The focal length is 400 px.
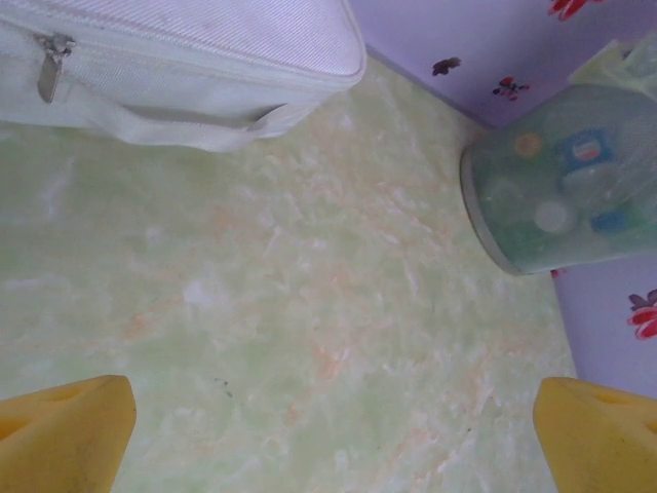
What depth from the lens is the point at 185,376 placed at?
0.241 m

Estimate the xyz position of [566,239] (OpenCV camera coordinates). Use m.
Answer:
(0.289, -0.008, 0.488)

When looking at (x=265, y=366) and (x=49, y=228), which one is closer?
(x=49, y=228)

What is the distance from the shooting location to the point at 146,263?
245 mm

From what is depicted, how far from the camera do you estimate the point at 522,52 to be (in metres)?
0.572

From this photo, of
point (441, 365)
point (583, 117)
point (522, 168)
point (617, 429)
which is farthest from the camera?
point (522, 168)

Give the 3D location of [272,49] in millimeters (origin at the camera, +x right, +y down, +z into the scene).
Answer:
(-33, -115, 236)

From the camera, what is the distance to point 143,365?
0.228 metres

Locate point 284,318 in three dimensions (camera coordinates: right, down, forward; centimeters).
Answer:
(-3.3, 5.4, 30.1)

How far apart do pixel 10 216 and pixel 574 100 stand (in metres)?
0.534

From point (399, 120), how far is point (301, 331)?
30.7 centimetres

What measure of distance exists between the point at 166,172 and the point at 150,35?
0.103m

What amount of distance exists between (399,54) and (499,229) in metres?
0.270

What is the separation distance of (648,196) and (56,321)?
520mm

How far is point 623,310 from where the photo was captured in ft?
2.158

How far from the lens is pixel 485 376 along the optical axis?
0.457 metres

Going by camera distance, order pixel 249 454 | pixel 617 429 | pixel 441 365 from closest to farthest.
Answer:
1. pixel 617 429
2. pixel 249 454
3. pixel 441 365

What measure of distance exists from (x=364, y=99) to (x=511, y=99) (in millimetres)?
345

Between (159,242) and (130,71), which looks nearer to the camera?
(130,71)

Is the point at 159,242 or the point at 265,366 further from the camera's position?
the point at 265,366

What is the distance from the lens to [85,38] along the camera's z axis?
0.551ft

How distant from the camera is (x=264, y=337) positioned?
0.284 meters

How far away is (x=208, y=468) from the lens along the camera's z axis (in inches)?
9.26
